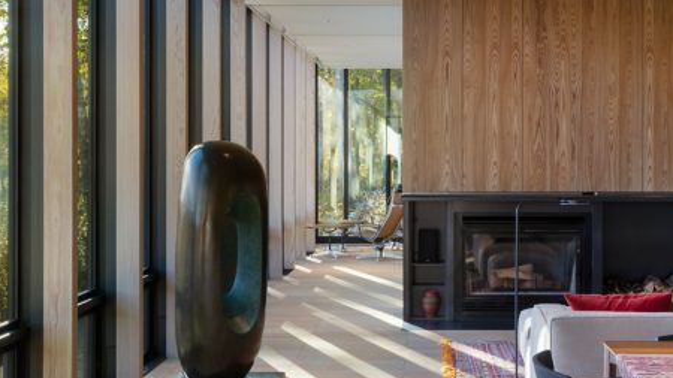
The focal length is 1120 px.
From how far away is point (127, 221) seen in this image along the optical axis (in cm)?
737

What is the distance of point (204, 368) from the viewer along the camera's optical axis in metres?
6.51

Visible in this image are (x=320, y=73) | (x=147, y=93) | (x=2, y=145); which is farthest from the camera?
(x=320, y=73)

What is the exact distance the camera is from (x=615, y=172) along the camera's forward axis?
32.3 feet

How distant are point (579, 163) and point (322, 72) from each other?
10.8 metres

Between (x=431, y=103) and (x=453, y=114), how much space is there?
0.22 m

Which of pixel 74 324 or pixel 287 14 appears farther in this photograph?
pixel 287 14

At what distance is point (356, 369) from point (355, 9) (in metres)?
5.29

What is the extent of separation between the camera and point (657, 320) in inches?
216

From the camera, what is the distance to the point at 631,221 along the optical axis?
10249mm

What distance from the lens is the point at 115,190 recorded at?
7396mm

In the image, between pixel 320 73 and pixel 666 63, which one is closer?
pixel 666 63

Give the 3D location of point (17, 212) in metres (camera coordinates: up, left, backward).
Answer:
(-0.12, 1.66, -6.04)

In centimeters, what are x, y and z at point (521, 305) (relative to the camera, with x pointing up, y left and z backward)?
(-102, -162, -987)

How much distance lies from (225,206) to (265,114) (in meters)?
7.23

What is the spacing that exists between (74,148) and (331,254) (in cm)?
1210

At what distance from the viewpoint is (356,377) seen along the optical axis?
797cm

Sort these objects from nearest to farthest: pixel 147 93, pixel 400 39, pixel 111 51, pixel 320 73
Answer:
pixel 111 51, pixel 147 93, pixel 400 39, pixel 320 73

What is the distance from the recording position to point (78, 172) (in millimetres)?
6199

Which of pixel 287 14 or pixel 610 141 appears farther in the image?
pixel 287 14

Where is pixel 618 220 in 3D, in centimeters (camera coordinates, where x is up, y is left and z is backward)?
(-29, -260, -1025)

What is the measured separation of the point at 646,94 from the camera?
9794 millimetres

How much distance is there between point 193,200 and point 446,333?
13.2 ft
